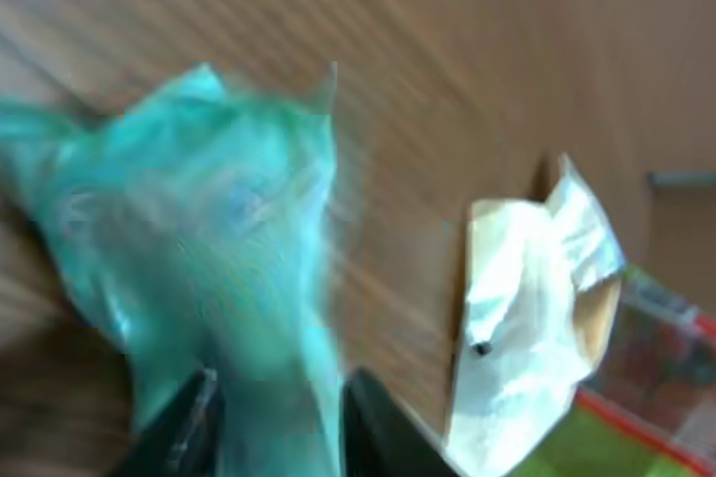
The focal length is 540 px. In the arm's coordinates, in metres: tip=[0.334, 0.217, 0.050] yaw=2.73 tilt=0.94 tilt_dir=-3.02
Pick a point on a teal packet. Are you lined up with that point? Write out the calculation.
Teal packet: pixel (171, 195)
Spot straight below the gripper: (156, 356)
Error right in the image: about 0.003 m
Error up in the image: about 0.035 m
Image right, in the arm's axes = (cos(yaw), sin(yaw)) = (cos(2.73), sin(2.73)) = (-0.916, 0.400)
Image up, in the arm's axes = (-sin(yaw), cos(yaw)) = (-0.400, -0.916)
Move = error right * image right + error up * image up = 0.003 * (-0.916, 0.400) + 0.035 * (-0.400, -0.916) = (-0.017, -0.031) m
New position = tip + move = (0.334, 0.217) + (-0.017, -0.031) = (0.317, 0.186) m
Distance to move = sqrt((-0.017)^2 + (-0.031)^2) = 0.035 m
Lined up (within 0.02 m)? 0.035 >= 0.02, so no
